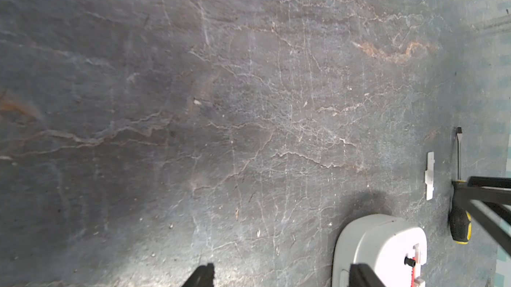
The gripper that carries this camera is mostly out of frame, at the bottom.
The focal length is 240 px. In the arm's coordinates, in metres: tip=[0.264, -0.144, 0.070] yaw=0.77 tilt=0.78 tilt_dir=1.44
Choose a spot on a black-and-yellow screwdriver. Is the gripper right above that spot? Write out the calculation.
Black-and-yellow screwdriver: at (460, 219)
Going straight down, the gripper lands at: (216, 235)
Gap right in the picture ≈ 0.354 m
Gap up in the picture ≈ -0.056 m (measured in the arm's xy plane; from this camera angle, the point appears above the landing spot)
Picture right, in the arm's axes = (cos(yaw), sin(yaw)) = (cos(0.77), sin(0.77)) = (0.718, 0.696)
Picture up, in the arm's axes = (-sin(yaw), cos(yaw)) = (-0.696, 0.718)
Move = gap right * picture right + gap up * picture up = 0.354 * (0.718, 0.696) + (-0.056) * (-0.696, 0.718) = (0.293, 0.206) m
Goal = tip + move = (0.264, -0.144) + (0.293, 0.206) = (0.557, 0.062) m
Length of the move = sqrt(0.293^2 + 0.206^2) = 0.358 m
Lined up (within 0.02 m)? 0.358 >= 0.02, so no
